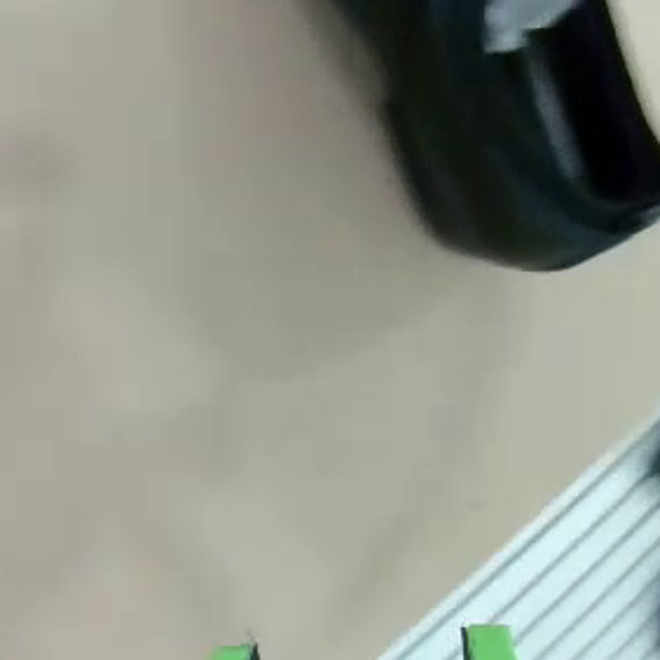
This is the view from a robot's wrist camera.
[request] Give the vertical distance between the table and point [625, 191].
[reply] Roughly 7.7 cm
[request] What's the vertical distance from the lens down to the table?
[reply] Roughly 28.8 cm
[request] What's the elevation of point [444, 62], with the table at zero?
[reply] Roughly 7.5 cm
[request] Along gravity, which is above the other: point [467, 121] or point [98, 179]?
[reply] Point [467, 121]
